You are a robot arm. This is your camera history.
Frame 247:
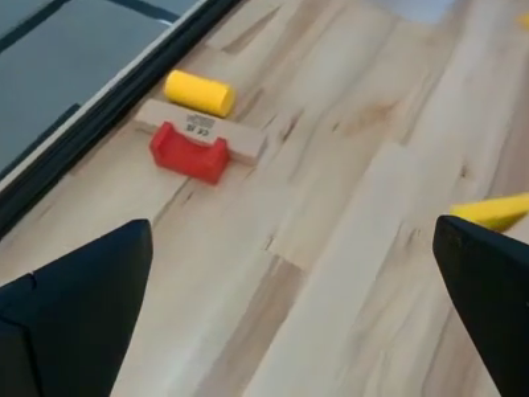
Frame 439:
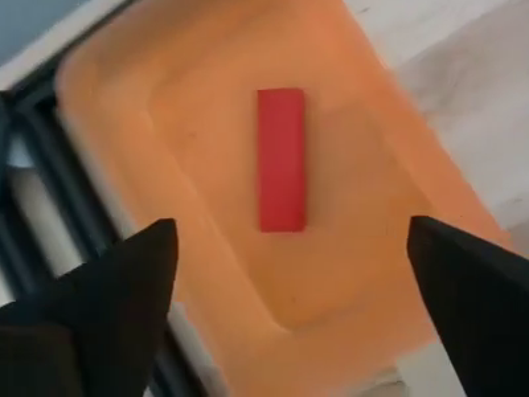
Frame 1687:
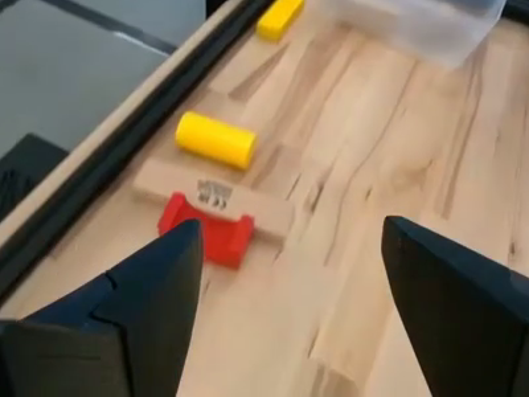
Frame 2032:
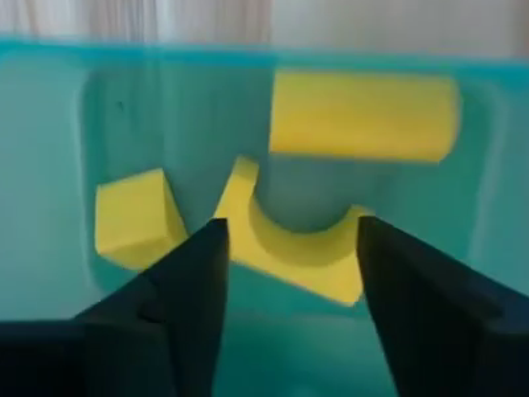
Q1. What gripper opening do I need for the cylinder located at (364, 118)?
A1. 3 centimetres

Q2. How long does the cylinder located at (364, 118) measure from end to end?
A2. 6 centimetres

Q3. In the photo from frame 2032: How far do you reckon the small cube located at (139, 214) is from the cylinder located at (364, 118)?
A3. 9 centimetres

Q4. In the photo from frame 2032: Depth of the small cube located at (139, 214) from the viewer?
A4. 17 centimetres

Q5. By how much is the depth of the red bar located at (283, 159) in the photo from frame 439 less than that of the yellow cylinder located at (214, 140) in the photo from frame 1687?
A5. 11 centimetres

